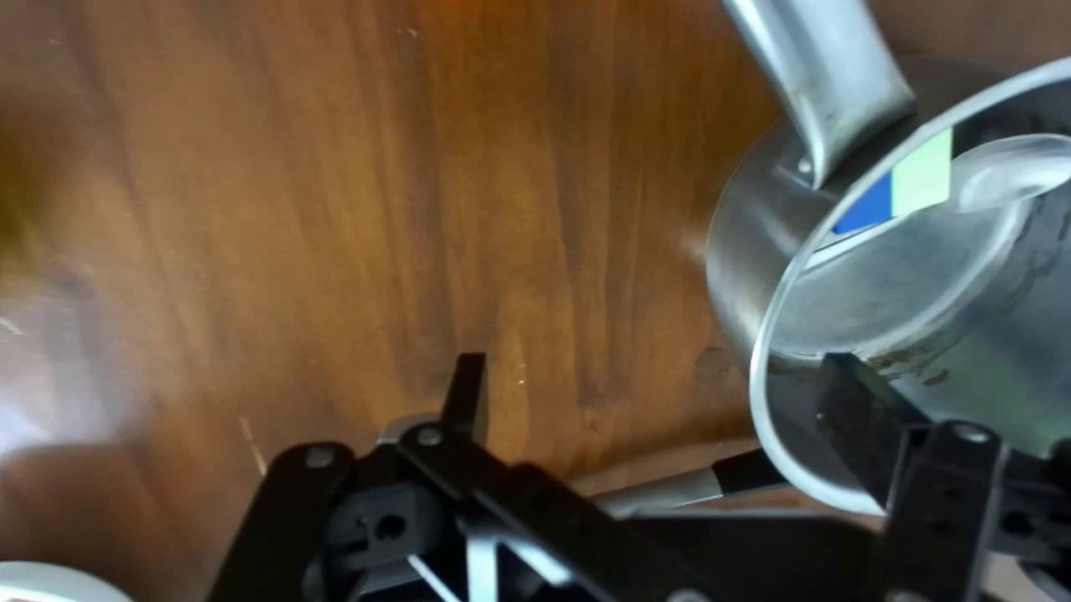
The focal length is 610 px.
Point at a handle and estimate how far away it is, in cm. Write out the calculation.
Pixel: (812, 38)
Edges: (776, 91), (884, 44)
Span in pixels = sqrt((884 - 776)**2 + (91 - 44)**2) = 118 px
True span ~ 2.5 cm
Depth = focal length * true span / span in pixels = 610 * 2.5 / 118 = 12.9 cm
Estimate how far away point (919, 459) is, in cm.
10.1
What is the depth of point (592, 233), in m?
0.242
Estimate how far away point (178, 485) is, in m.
0.279
